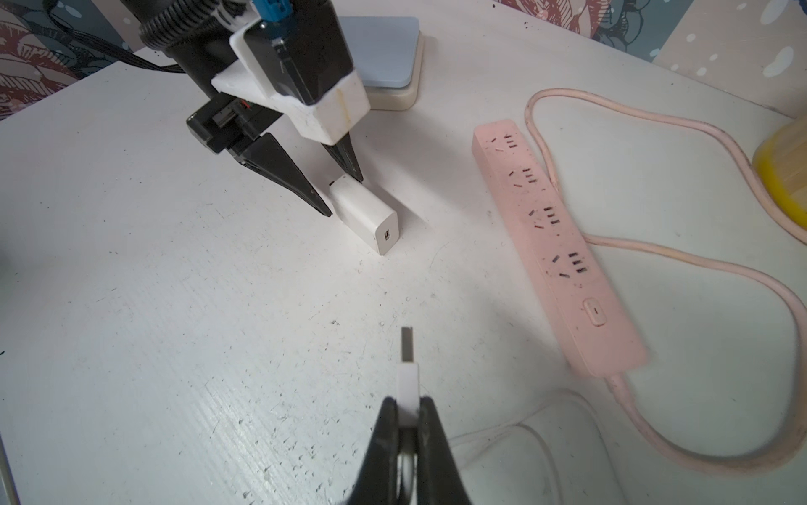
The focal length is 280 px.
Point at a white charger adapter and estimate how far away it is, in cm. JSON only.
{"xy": [370, 219], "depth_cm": 23.4}
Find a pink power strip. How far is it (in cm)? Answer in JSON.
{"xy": [560, 248], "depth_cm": 22.6}
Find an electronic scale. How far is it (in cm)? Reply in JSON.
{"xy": [384, 52], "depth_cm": 34.1}
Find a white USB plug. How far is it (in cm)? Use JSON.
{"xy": [409, 364], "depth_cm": 9.8}
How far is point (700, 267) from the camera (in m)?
0.242
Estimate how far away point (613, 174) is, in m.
0.289
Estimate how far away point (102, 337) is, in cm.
24.1
